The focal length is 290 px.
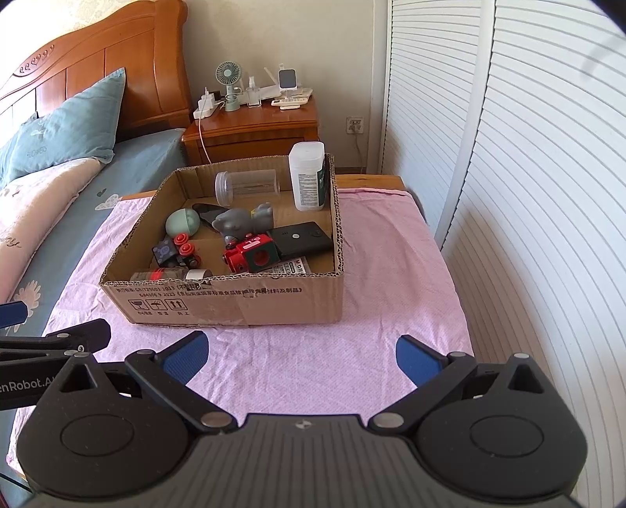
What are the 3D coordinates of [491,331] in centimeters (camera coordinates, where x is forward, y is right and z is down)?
(49.1, 37.8, 12.8)

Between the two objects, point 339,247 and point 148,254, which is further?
point 148,254

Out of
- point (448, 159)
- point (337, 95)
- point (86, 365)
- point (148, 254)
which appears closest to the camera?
point (86, 365)

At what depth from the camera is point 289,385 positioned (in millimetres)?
258

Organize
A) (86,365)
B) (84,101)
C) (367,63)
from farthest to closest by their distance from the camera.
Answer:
(367,63) > (84,101) > (86,365)

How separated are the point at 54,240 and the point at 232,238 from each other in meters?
0.651

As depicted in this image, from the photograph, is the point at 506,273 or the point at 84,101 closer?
the point at 506,273

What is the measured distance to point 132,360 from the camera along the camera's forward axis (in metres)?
0.078

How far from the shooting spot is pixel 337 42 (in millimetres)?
968

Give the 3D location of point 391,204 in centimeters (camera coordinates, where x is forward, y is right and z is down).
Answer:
(42.7, 13.4, -9.8)

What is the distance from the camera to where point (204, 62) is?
38.65 inches

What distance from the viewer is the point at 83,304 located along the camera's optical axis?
0.334 metres

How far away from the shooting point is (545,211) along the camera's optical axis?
1.041 feet

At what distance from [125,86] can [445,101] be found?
1.183 m

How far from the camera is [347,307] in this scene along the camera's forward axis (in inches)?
12.29

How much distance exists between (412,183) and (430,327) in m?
0.838

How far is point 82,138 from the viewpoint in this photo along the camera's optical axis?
76.2cm

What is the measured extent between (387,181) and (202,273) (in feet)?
1.157

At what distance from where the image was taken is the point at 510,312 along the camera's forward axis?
1.395ft

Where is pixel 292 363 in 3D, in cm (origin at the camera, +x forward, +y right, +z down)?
(27.4, -1.1, 9.2)

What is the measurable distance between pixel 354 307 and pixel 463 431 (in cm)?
26.6

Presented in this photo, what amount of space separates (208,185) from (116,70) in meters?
1.007

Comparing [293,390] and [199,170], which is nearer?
[293,390]
